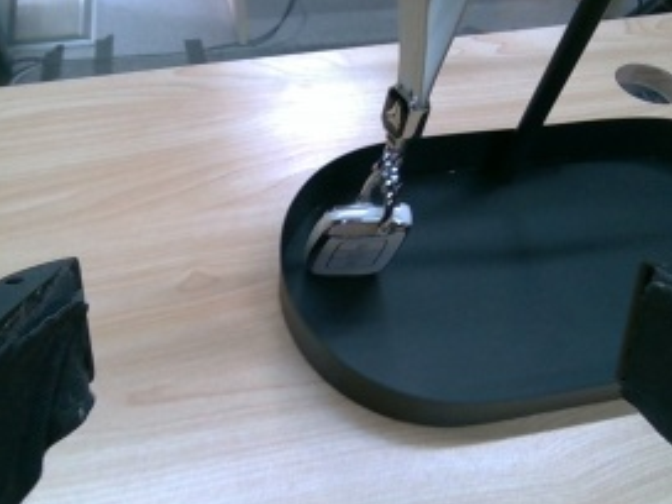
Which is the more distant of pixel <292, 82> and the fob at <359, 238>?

Pixel <292, 82>.

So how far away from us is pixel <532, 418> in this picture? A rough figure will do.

Around 245 mm.

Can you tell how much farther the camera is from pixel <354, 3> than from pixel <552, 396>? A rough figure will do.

Around 1400 mm.

